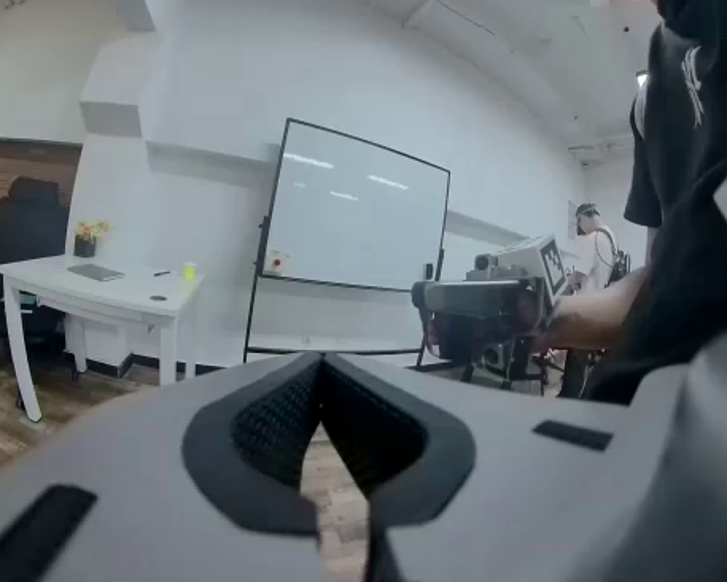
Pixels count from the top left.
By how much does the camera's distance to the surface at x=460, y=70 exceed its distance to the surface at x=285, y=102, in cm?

56.7 centimetres.

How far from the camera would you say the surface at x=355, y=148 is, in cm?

126.0 centimetres.

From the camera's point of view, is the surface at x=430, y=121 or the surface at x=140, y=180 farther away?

The surface at x=430, y=121.

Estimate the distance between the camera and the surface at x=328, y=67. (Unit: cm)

119.1 centimetres.

